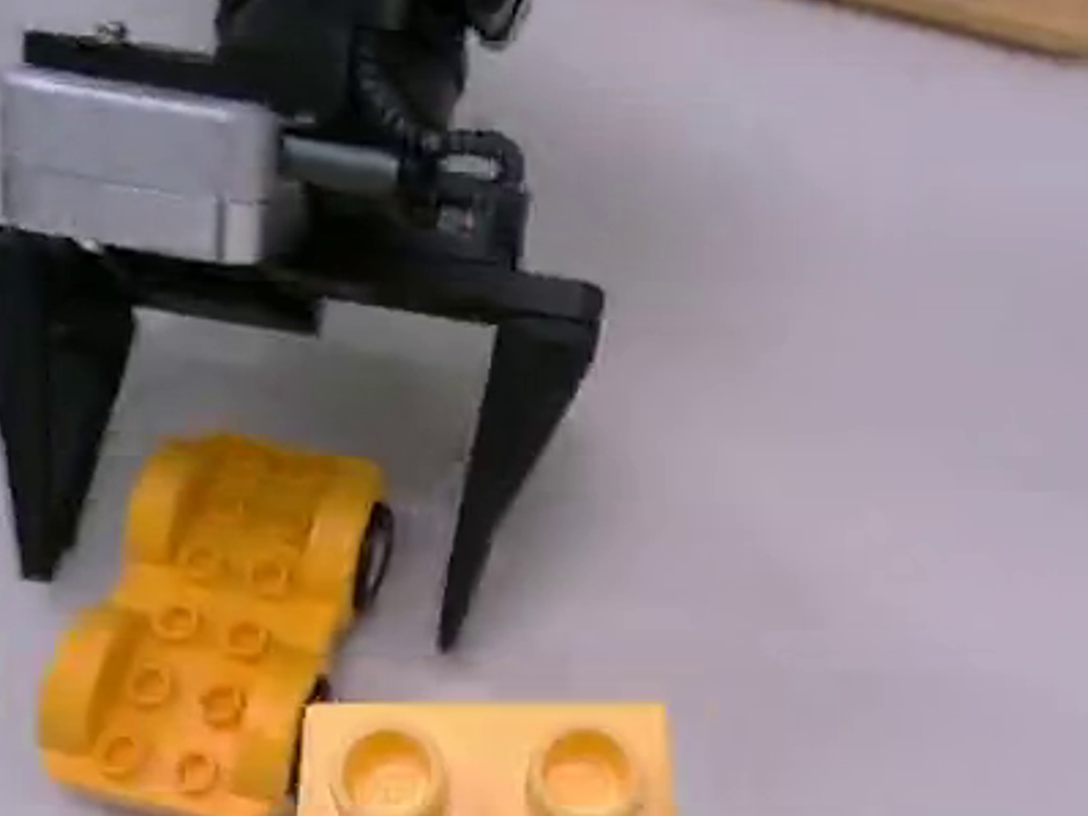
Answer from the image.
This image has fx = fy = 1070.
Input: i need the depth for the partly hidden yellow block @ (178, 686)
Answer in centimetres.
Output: Maybe 23.4 centimetres.
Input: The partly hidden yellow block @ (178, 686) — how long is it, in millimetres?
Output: Probably 90 millimetres.
